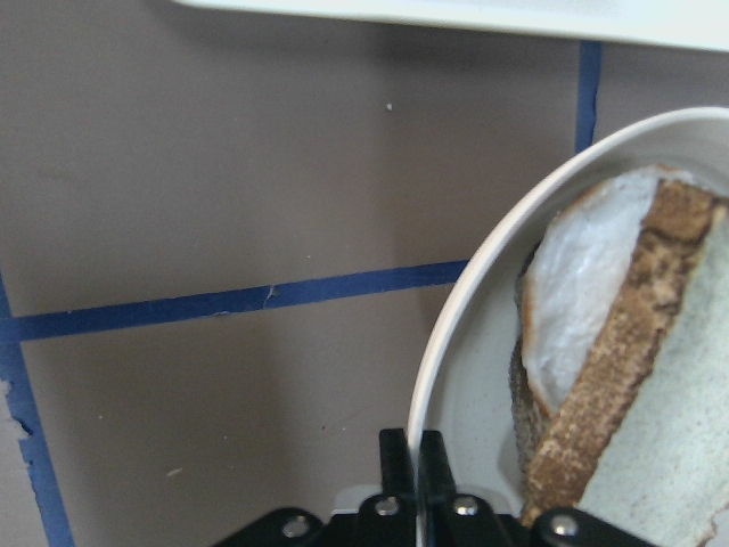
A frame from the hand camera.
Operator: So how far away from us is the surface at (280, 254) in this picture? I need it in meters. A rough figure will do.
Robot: 0.21
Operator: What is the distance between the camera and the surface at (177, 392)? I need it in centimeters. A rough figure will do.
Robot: 22
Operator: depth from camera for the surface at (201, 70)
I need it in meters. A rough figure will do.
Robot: 0.19
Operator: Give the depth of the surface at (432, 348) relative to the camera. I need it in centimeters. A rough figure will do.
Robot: 18
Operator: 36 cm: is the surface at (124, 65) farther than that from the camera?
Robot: No
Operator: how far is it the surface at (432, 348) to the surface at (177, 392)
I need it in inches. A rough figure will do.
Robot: 4
